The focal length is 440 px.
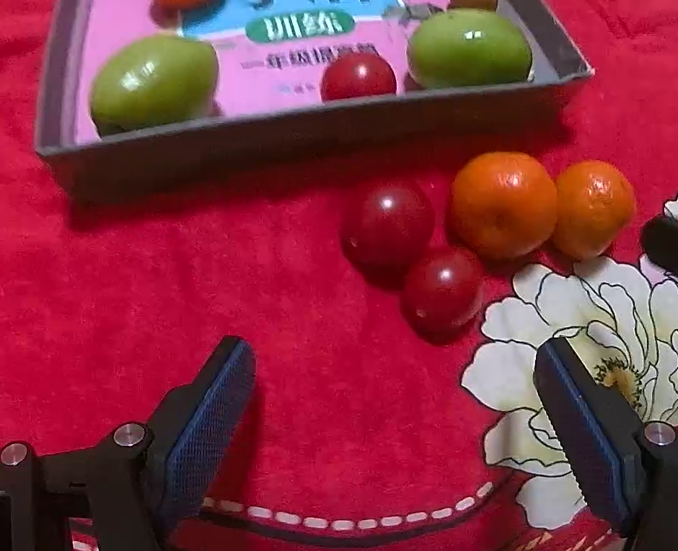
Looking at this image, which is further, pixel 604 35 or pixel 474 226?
pixel 604 35

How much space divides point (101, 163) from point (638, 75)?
289mm

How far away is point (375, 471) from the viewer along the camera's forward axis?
13.7 cm

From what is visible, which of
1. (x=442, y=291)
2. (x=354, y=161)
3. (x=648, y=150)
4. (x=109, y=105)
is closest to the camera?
(x=109, y=105)

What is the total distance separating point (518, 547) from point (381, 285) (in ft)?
0.385

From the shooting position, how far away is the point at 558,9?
217 mm

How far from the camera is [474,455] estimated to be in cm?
14.1

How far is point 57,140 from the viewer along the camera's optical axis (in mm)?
130

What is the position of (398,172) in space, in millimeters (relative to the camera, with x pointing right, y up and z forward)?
(23, 40, 167)

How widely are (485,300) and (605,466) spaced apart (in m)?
0.098

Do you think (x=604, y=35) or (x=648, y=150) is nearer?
(x=648, y=150)

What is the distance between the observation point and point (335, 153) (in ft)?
0.539

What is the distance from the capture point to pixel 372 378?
14.5 centimetres

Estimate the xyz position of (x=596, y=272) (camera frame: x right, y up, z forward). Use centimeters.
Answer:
(11.1, -0.1, 16.9)

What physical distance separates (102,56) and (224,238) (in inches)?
4.27

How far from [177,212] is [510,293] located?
0.418 feet

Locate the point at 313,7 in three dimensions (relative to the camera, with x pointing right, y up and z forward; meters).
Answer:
(-0.016, 0.128, 0.187)

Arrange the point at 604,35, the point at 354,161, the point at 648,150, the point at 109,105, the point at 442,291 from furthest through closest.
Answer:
the point at 604,35 > the point at 648,150 > the point at 354,161 > the point at 442,291 > the point at 109,105

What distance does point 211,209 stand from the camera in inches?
5.94

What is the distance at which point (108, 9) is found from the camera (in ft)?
0.563

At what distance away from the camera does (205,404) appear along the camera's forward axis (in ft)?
0.303

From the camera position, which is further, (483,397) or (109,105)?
(483,397)

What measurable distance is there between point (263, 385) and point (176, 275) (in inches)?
1.80
